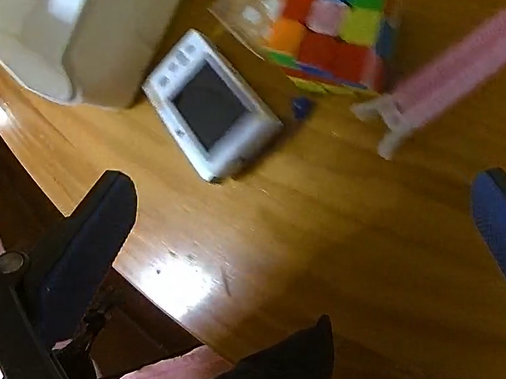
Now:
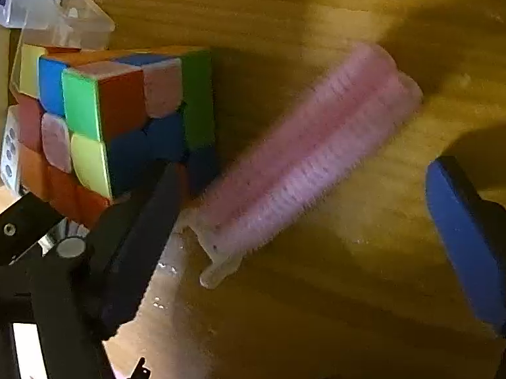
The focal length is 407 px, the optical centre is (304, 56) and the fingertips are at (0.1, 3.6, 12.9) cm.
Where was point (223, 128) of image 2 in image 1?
[400, 59]
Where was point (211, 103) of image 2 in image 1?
[398, 39]
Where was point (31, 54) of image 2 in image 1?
out of view
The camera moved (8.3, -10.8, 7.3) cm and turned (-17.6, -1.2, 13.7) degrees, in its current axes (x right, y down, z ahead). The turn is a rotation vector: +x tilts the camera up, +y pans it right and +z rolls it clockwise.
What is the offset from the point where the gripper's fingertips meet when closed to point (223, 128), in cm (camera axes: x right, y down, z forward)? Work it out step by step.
Same point in image 1: (400, 59)
Lens distortion: small
With the camera's turn undone = (400, 59) rotated by (17.6, 1.2, -13.7) degrees = (397, -95)
Parallax in y = -95 − 128 = -223 px
Pixels from centre = -95 − 56 = -151 px
Depth = (focal length × move down − pixels from centre × move ahead) / parallax = (407 × (-10.8) − (-151) × 7.3) / (-223) = (-4395.6 − (-1102.3)) / (-223) = -3293.3 / (-223) = 14.8 cm
Right of the camera = (x − centre x) × depth / focal length = (223 − 304) × 14.8 / 407 = -2.9 cm
Down from the camera = (y − centre y) × depth / focal length = (128 − 56) × 14.8 / 407 = 2.6 cm
From the fingertips = (right, down, depth) − fingertips = (-2.9, 2.6, 14.8) − (0.1, 3.6, 12.9) = (-3.0, -1.0, 1.9) cm
Between the fingers? no
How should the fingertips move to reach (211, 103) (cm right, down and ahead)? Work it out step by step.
Same point in image 1: (398, 39)
Lens distortion: small
With the camera's turn undone = (398, 39) rotated by (17.6, 1.2, -13.7) degrees = (391, -117)
Parallax in y = -117 − 103 = -220 px
Pixels from centre = -117 − 56 = -173 px
Depth = (focal length × move down − pixels from centre × move ahead) / parallax = (407 × (-10.8) − (-173) × 7.3) / (-220) = (-4395.6 − (-1262.9)) / (-220) = -3132.7 / (-220) = 14.2 cm
Right of the camera = (x − centre x) × depth / focal length = (211 − 304) × 14.2 / 407 = -3.2 cm
Down from the camera = (y − centre y) × depth / focal length = (103 − 56) × 14.2 / 407 = 1.6 cm
From the fingertips = (right, down, depth) − fingertips = (-3.2, 1.6, 14.2) − (0.1, 3.6, 12.9) = (-3.3, -2.0, 1.3) cm
Between the fingers? no
